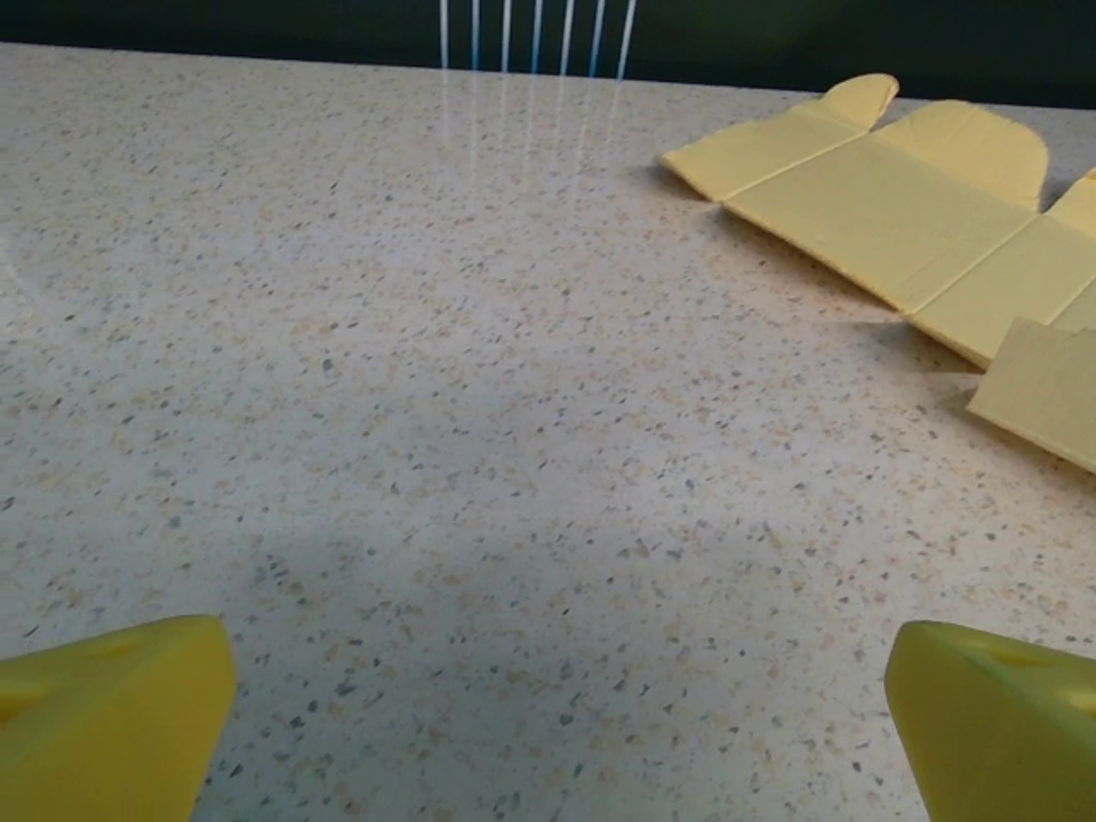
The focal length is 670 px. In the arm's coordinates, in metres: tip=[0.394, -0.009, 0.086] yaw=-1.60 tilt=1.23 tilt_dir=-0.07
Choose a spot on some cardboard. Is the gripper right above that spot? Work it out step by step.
Cardboard: at (1036, 393)
Going straight down, the gripper lands at: (520, 792)
Offset right in the picture ≈ 0.167 m
Offset up in the picture ≈ 0.119 m
Picture right, in the arm's axes = (cos(yaw), sin(yaw)) = (cos(-1.60), sin(-1.60)) = (-0.029, -1.000)
Picture up, in the arm's axes = (-sin(yaw), cos(yaw)) = (1.000, -0.029)
Move = offset right × picture right + offset up × picture up = 0.167 × (-0.029, -1.000) + 0.119 × (1.000, -0.029) = (0.114, -0.170) m
Target = tip + move = (0.394, -0.009) + (0.114, -0.170) = (0.508, -0.179) m
Distance to move = √(0.114² + (-0.170)²) = 0.205 m
Lined up (within 0.02 m)? 0.205 ≥ 0.02, so no
